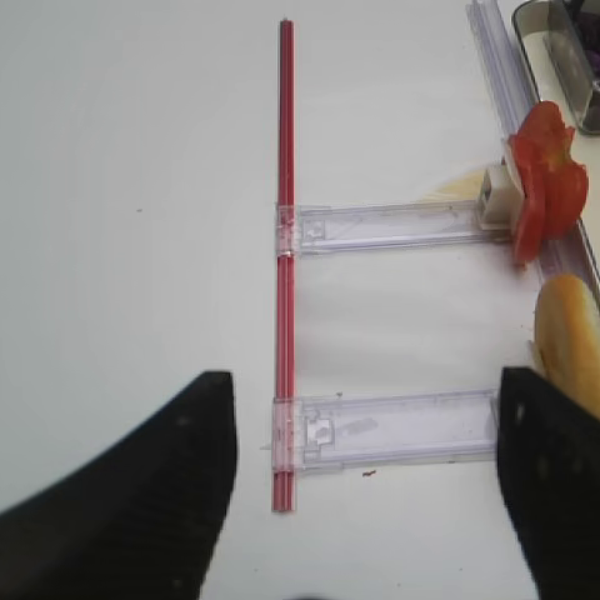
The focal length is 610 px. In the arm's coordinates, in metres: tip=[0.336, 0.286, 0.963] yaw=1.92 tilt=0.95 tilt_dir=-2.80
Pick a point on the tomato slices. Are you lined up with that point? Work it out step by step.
Tomato slices: at (548, 185)
Where the gripper would land if it went straight down: (361, 567)
Offset right in the picture ~ 0.111 m
Offset up in the picture ~ 0.197 m
Picture right, in the arm's axes = (cos(yaw), sin(yaw)) = (cos(1.92), sin(1.92)) = (-0.342, 0.940)
Picture up, in the arm's axes = (-sin(yaw), cos(yaw)) = (-0.940, -0.342)
Move = offset right * picture right + offset up * picture up = 0.111 * (-0.342, 0.940) + 0.197 * (-0.940, -0.342) = (-0.223, 0.037) m
Target = tip + move = (0.336, 0.286) + (-0.223, 0.037) = (0.113, 0.323) m
Distance to move = sqrt((-0.223)**2 + 0.037**2) = 0.226 m
Lined up (within 0.02 m)? 0.226 >= 0.02, so no
